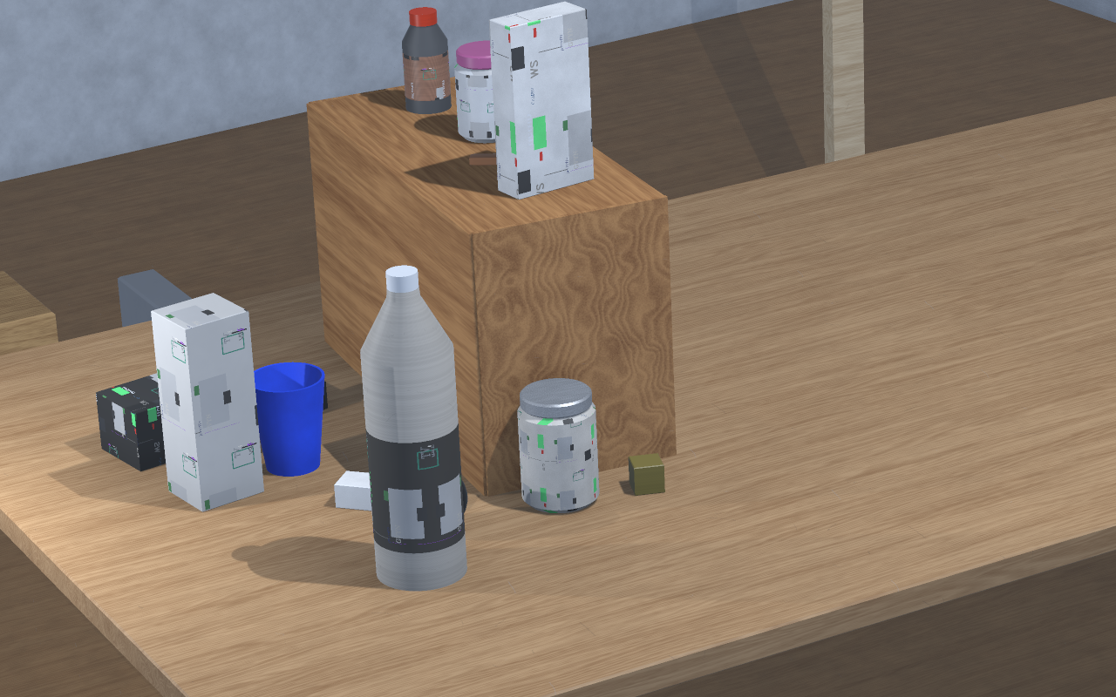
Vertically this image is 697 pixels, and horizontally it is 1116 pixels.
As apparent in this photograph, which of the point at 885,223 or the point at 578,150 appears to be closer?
the point at 578,150

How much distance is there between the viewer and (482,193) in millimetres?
3373

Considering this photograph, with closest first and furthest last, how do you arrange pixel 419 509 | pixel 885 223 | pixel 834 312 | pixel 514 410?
pixel 419 509, pixel 514 410, pixel 834 312, pixel 885 223

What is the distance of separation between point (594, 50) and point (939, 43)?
78.7cm

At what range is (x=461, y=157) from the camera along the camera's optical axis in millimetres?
3482

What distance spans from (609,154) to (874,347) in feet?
10.767

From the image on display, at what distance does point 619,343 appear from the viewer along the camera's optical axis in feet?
11.069

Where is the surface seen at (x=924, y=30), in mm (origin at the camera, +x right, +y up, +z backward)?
(843, 731, -7648)

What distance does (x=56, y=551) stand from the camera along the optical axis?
3.297 m

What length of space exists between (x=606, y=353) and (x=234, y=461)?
393 mm

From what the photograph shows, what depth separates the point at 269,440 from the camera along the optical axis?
3.425 meters

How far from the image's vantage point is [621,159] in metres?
6.906

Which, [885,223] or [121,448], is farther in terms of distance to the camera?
[885,223]

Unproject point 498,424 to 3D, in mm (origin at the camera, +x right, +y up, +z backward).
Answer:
(-60, -77, -3348)

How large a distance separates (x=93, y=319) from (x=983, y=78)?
2174mm

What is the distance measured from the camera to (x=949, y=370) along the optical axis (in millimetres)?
3621

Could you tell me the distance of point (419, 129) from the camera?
357.4 cm
